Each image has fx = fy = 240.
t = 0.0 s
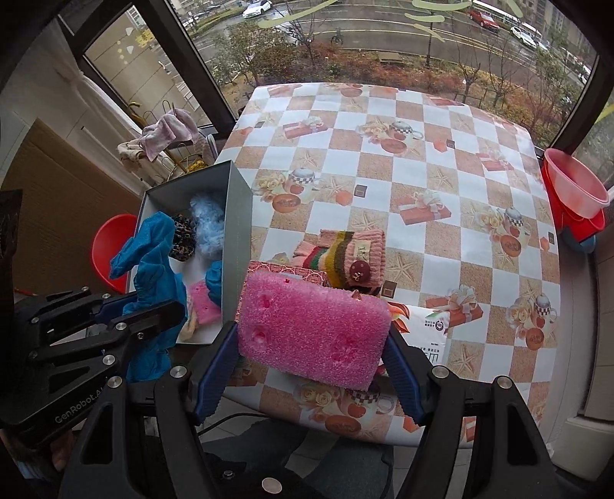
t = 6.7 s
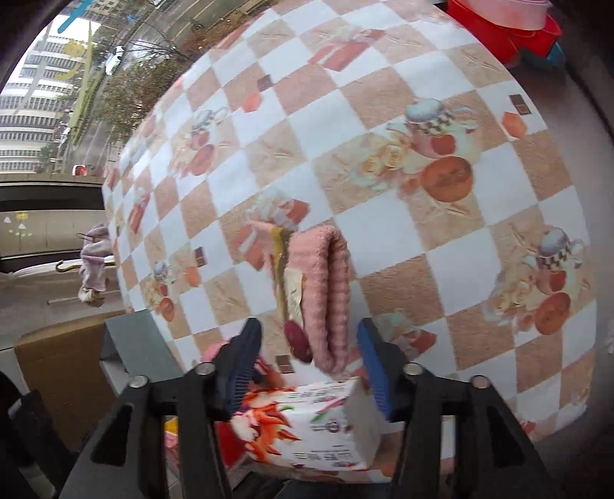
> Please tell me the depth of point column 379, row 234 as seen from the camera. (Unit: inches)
About 8 in.
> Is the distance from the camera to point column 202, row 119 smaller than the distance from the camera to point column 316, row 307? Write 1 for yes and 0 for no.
0
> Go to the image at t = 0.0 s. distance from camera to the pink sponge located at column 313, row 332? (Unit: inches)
About 4 in.
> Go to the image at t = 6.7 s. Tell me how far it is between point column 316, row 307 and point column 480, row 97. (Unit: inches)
About 10 in.
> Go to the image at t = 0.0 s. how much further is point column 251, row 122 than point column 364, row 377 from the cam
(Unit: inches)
About 16 in.
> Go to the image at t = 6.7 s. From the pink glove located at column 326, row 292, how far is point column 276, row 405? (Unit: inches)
About 6 in.
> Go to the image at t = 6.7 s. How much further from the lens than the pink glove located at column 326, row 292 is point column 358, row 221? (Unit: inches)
About 3 in.
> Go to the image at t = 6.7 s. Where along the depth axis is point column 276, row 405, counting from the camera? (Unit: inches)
About 8 in.
